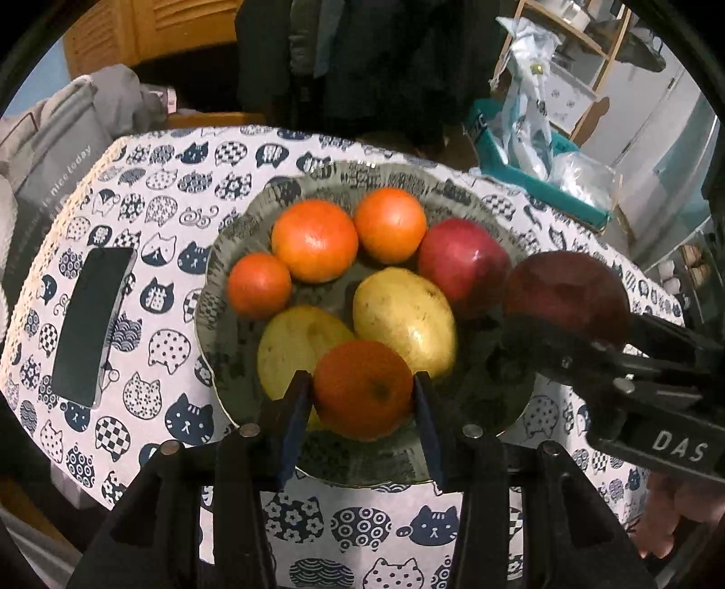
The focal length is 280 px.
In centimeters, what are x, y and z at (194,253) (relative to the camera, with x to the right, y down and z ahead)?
(-15.4, -4.9, 22.3)

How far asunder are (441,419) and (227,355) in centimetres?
13.9

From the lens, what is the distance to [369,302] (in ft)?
0.53

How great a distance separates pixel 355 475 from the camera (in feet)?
0.43

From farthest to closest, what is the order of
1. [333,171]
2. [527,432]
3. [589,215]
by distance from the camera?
1. [589,215]
2. [333,171]
3. [527,432]

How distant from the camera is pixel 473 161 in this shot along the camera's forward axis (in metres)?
0.43

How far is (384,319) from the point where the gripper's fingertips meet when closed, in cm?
3.8

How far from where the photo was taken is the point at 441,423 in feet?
0.27

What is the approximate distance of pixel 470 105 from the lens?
42.6 centimetres

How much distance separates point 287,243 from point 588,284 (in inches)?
7.04

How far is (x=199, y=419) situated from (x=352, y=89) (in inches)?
19.30

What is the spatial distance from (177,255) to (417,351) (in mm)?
227

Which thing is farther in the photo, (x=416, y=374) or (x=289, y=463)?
(x=416, y=374)

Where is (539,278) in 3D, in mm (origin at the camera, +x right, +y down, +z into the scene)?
(82, -12, 108)

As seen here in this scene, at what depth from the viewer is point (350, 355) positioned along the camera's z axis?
0.11 m

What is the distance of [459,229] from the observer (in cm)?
17.5

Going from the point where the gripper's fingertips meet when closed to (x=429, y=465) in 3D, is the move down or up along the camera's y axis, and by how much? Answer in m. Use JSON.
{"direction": "down", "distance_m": 0.018}

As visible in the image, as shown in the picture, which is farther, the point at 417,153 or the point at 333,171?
the point at 417,153

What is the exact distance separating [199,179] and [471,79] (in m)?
0.48

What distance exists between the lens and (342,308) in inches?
8.51

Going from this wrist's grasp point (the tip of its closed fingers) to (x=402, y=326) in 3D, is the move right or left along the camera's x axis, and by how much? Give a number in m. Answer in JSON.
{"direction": "right", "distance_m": 0.023}

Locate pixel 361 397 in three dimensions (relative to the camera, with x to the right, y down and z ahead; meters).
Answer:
(0.000, 0.034, 0.098)

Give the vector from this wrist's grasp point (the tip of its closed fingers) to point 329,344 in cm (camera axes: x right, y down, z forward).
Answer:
(-1.6, -1.4, 1.6)

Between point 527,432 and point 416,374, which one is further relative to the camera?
point 527,432

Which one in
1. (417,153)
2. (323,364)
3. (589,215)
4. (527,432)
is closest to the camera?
(323,364)

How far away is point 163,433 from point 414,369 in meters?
0.18

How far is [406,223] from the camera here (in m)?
0.19
